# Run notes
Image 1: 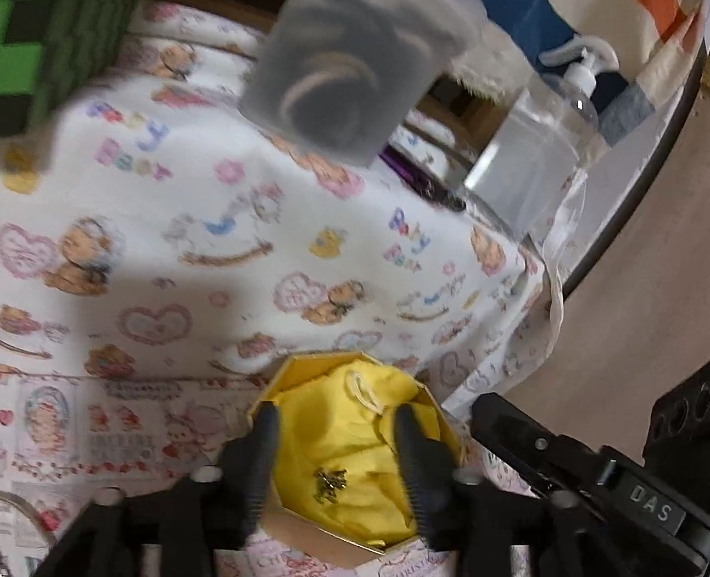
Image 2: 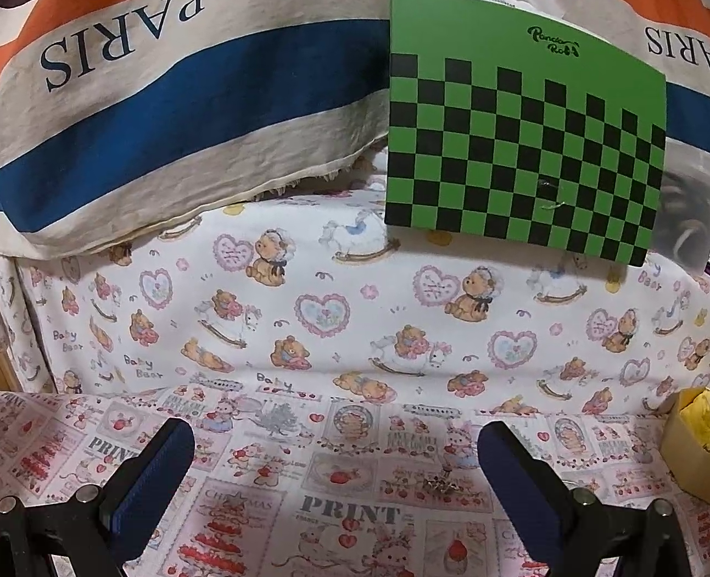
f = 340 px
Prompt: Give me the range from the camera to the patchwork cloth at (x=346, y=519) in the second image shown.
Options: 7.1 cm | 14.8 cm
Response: 14.8 cm

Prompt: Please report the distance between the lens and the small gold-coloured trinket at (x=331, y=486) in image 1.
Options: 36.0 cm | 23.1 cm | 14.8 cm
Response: 14.8 cm

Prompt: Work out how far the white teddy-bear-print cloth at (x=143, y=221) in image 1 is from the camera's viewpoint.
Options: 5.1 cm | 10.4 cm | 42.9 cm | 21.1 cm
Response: 10.4 cm

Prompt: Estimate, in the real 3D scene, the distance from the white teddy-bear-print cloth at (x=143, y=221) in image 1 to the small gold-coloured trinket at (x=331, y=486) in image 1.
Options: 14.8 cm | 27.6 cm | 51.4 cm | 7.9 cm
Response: 14.8 cm

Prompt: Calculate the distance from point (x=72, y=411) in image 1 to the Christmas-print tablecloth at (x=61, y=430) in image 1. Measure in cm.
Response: 1.3 cm

